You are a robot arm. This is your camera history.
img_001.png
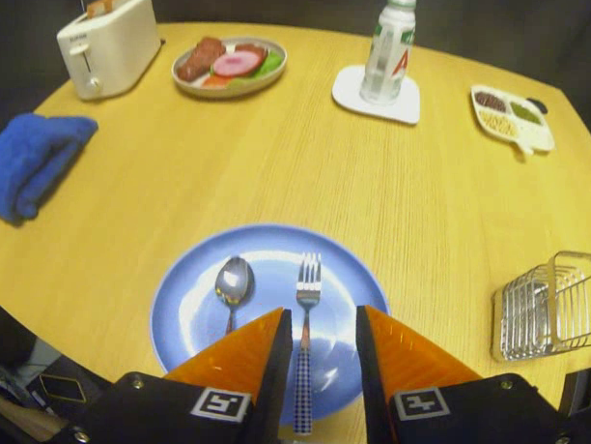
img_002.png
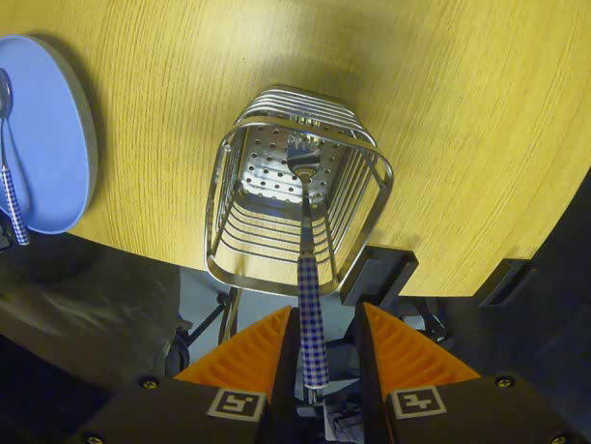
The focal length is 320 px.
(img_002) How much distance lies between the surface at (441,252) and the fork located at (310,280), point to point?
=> Straight line: 19.1 centimetres.
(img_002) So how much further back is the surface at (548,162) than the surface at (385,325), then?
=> The surface at (548,162) is 10.4 centimetres farther back.
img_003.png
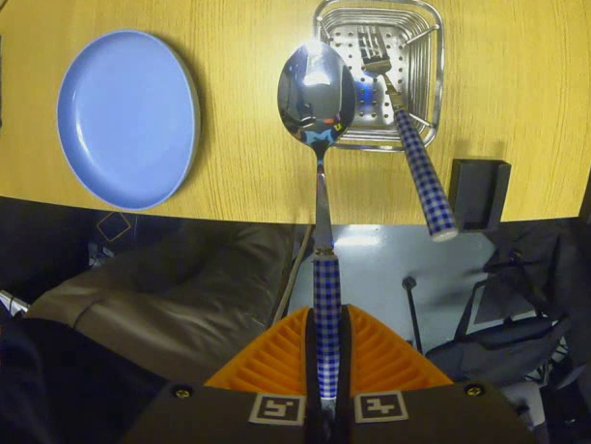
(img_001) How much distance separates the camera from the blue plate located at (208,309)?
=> I'd estimate 26.6 centimetres.
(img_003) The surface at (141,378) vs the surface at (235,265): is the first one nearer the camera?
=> yes
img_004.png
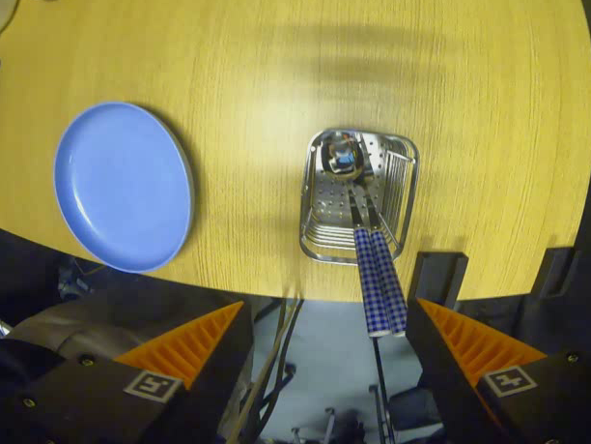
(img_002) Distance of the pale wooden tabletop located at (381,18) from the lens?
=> It's 16.6 centimetres away.
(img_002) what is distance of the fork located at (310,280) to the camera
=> The fork located at (310,280) sits about 16.3 centimetres away.
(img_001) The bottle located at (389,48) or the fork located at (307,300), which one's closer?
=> The fork.
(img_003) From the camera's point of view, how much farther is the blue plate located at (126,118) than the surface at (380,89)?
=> Just about 6.7 centimetres.
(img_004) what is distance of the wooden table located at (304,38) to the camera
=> That's 26.7 centimetres.
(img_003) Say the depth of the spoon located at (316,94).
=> 14.6 centimetres from the camera.
